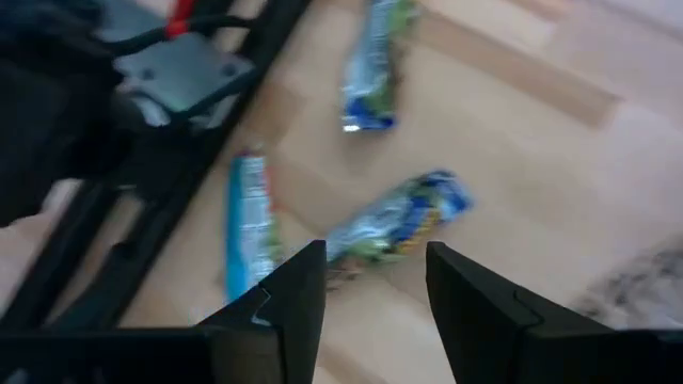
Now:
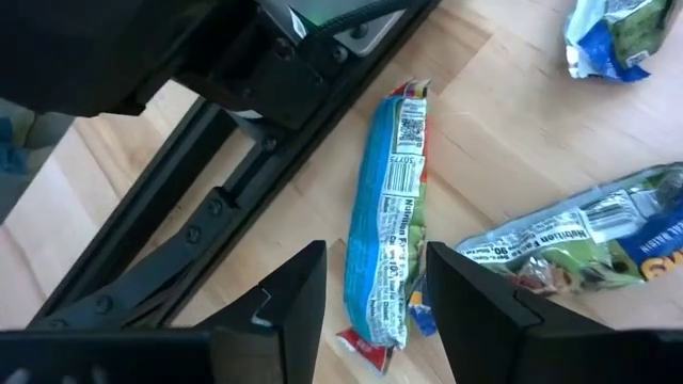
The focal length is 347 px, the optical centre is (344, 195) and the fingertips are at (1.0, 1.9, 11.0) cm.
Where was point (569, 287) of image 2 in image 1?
[361, 269]
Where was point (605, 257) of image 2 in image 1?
[383, 245]
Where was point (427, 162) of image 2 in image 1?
[275, 198]
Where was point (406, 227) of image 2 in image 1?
[263, 248]
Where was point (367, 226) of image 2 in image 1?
[235, 254]
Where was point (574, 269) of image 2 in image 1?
[365, 256]
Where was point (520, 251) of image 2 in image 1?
[337, 250]
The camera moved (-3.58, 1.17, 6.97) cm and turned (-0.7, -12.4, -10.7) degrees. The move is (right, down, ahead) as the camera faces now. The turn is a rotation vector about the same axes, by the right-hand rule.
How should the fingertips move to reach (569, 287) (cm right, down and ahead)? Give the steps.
Same point in image 1: (361, 269)
Lens distortion: small
Without the rotation = (361, 269) rotated by (0.7, 12.4, 10.7) degrees = (423, 276)
Parallax in x = 423 - 569 = -146 px
Pixels from centre = 423 - 344 = 79 px
Depth = (focal length · move right - pixels from centre · move ahead) / parallax = (347 · (-3.58) - 79 · 6.97) / (-146) = (-1242.26 - 550.63) / (-146) = -1792.89 / (-146) = 12.3 cm
Right of the camera = (x - centre x) · depth / focal length = (569 - 344) · 12.3 / 347 = 8.0 cm
Down from the camera = (y - centre y) · depth / focal length = (287 - 195) · 12.3 / 347 = 3.3 cm
Offset = (right, down, depth) - fingertips = (8.0, 3.3, 12.3) - (1.0, 1.9, 11.0) = (7.0, 1.4, 1.3) cm
Is that point where the fingertips would close? no
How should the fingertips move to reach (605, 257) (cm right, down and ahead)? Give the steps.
Same point in image 1: (383, 245)
Lens distortion: small
Without the rotation = (383, 245) rotated by (0.7, 12.4, 10.7) degrees = (451, 257)
Parallax in x = 451 - 605 = -154 px
Pixels from centre = 451 - 344 = 107 px
Depth = (focal length · move right - pixels from centre · move ahead) / parallax = (347 · (-3.58) - 107 · 6.97) / (-154) = (-1242.26 - 745.79) / (-154) = -1988.05 / (-154) = 12.9 cm
Right of the camera ≈ 9.9 cm
Down from the camera ≈ 2.4 cm
Offset = (right, down, depth) - fingertips = (9.9, 2.4, 12.9) - (1.0, 1.9, 11.0) = (8.9, 0.5, 1.9) cm
Is that point where the fingertips would close? no
